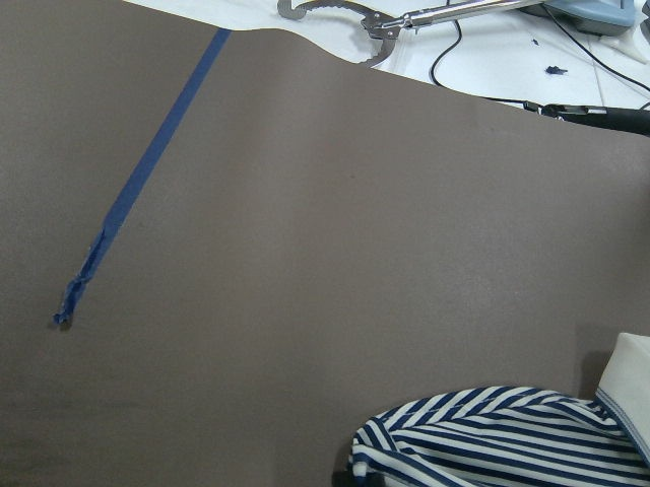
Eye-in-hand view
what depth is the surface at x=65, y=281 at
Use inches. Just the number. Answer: 9
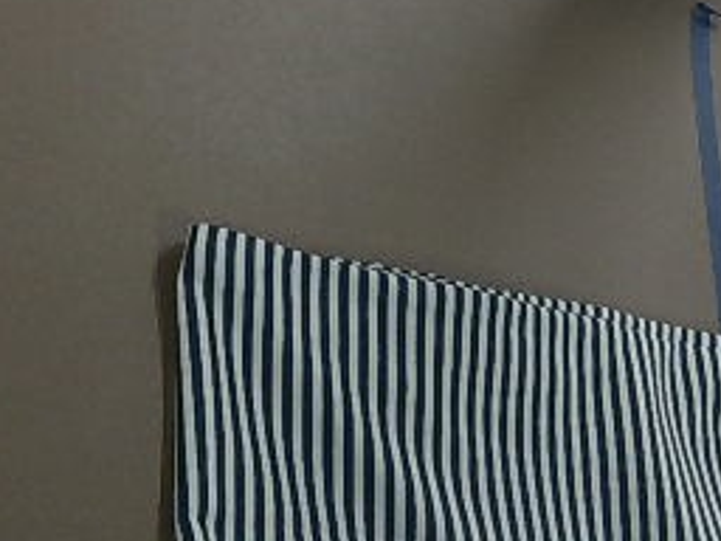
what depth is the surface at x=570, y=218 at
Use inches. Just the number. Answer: 19
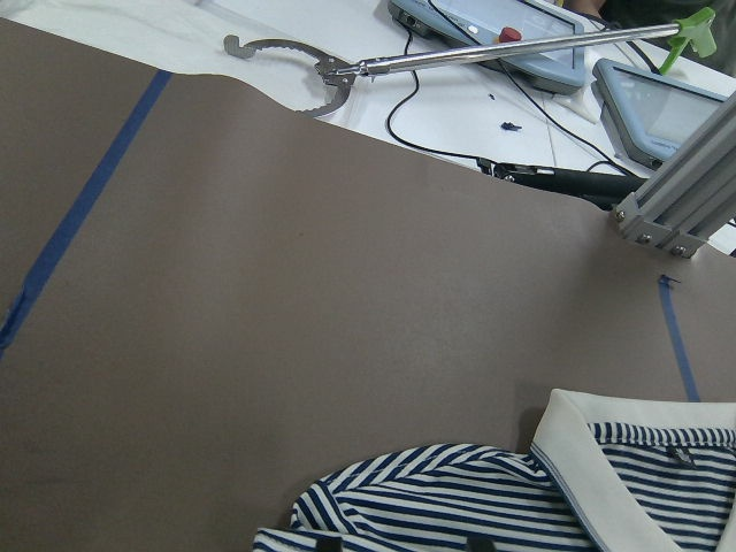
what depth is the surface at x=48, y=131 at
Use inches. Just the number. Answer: 13
